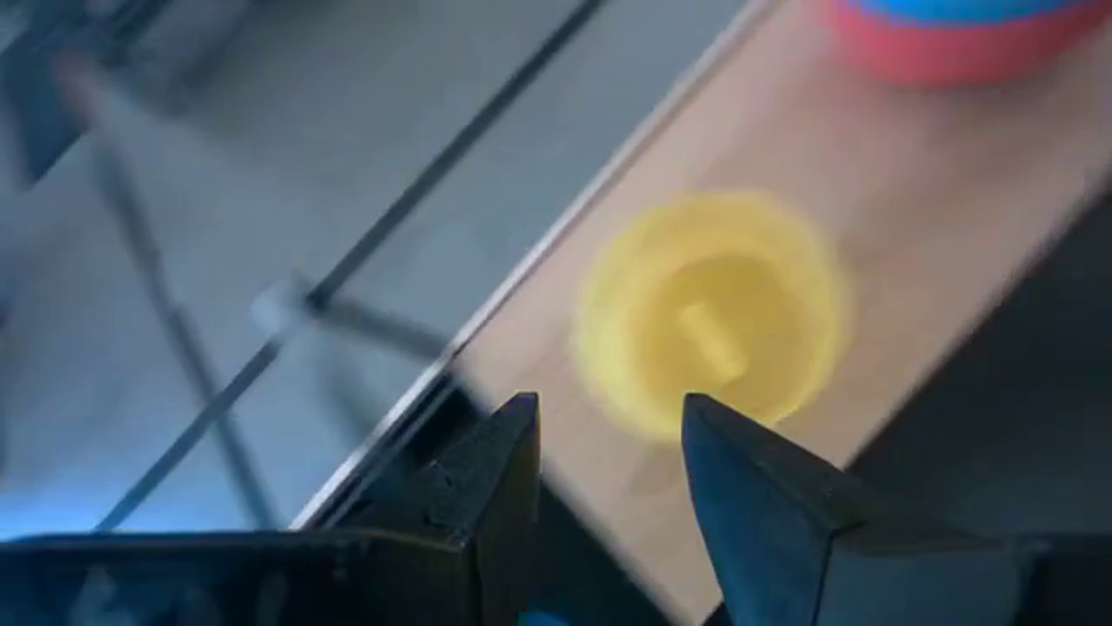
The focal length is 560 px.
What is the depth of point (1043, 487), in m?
0.259
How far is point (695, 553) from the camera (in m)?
0.266
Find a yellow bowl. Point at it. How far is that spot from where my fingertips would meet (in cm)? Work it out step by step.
Where the fingertips would meet: at (613, 417), depth ~ 11.0 cm
Yellow bowl: at (713, 329), depth ~ 29.9 cm
Forward = object depth - fingertip depth = 29.9 - 11.0 = 18.9 cm
Right of the fingertips ~ 7.1 cm
Down from the fingertips ~ -1.3 cm
Straight-line distance = sqrt(forward**2 + right**2 + down**2) = sqrt(18.9**2 + 7.1**2 + (-1.3)**2) = 20.2 cm
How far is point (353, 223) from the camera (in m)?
1.626
